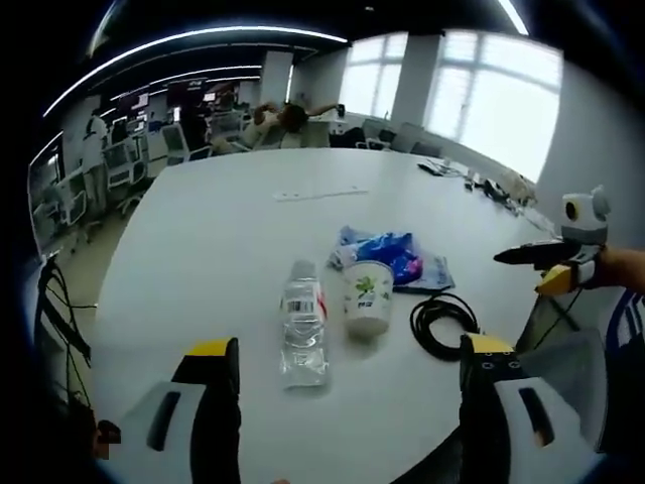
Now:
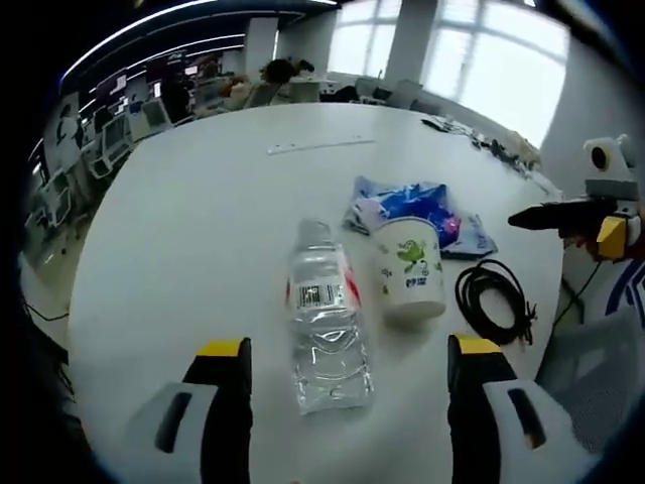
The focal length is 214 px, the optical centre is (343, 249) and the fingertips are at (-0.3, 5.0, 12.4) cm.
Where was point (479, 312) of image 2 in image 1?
[427, 334]
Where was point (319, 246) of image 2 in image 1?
[305, 278]
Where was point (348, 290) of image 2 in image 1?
[318, 307]
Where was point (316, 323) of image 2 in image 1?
[296, 323]
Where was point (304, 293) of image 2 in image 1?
[291, 306]
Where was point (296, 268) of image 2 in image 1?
[288, 291]
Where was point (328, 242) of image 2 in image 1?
[311, 276]
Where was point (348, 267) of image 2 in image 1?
[320, 292]
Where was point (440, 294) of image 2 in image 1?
[383, 314]
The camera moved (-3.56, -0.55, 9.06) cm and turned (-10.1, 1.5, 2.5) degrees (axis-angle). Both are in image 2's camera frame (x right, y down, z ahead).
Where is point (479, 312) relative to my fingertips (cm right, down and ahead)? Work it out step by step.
Match in image 1: (427, 334)
Lens distortion: too large to triangulate
Depth by eye: about 19.2 cm
Right of the camera: about 14.8 cm
Down from the camera: about 6.9 cm
From the fingertips = (right, down, depth) - fingertips = (14.8, 6.9, 19.2) - (-0.3, 5.0, 12.4) = (15.1, 1.9, 6.8) cm
Would the fingertips close on that exact spot? no
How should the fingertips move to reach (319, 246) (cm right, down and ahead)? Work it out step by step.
Match in image 1: (305, 278)
Lens distortion: too large to triangulate
Depth by eye: about 16.7 cm
Right of the camera = (x - centre x) * depth / focal length = (319 - 343) * 16.7 / 214 = -1.9 cm
Down from the camera = (y - centre y) * depth / focal length = (246 - 249) * 16.7 / 214 = -0.2 cm
From the fingertips = (right, down, depth) - fingertips = (-1.9, -0.2, 16.7) - (-0.3, 5.0, 12.4) = (-1.6, -5.2, 4.3) cm
Would the fingertips close on that exact spot? no
